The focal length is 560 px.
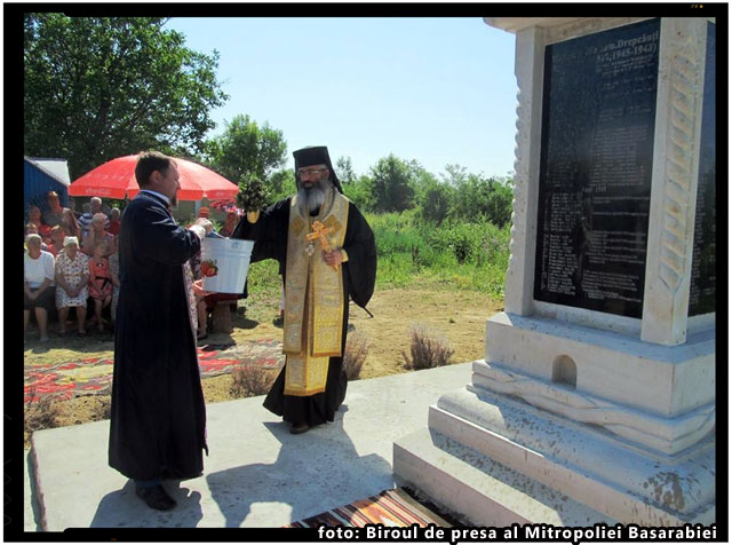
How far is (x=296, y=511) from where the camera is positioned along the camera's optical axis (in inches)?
128

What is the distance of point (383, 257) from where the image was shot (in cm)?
1894

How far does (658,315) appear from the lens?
3.03 meters

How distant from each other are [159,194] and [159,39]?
21.0 metres

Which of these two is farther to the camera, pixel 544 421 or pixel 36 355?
pixel 36 355

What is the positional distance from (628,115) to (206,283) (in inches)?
114

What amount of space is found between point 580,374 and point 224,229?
6455mm

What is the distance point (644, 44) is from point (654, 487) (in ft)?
7.53

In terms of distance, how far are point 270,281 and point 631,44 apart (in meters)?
12.0

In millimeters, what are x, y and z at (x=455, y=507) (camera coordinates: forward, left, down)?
(3252, -521, 1365)

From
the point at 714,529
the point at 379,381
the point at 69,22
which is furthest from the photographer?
the point at 69,22

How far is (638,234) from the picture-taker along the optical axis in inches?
123

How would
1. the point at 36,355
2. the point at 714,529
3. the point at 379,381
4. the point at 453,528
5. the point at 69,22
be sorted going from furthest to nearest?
1. the point at 69,22
2. the point at 36,355
3. the point at 379,381
4. the point at 453,528
5. the point at 714,529

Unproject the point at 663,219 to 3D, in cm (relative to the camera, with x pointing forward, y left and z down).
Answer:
(296, -158, -28)

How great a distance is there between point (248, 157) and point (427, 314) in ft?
103

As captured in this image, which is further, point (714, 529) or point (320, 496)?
point (320, 496)

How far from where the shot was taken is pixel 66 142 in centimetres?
1956

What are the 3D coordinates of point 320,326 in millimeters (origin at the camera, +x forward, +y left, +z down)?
(4285, 346, 416)

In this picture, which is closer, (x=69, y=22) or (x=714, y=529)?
(x=714, y=529)

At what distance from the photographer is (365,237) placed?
14.6 feet

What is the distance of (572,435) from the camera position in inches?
123

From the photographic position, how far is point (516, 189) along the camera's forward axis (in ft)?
12.3

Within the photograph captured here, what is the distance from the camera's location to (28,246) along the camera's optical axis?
830cm
